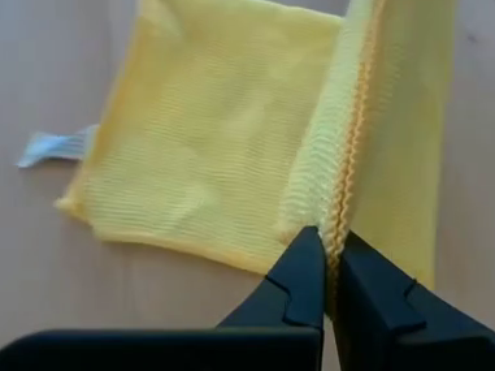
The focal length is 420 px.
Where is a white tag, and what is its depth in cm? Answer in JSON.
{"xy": [48, 149], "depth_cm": 19.9}
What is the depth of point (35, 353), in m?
0.034
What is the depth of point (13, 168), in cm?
19.4
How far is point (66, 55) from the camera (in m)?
0.222
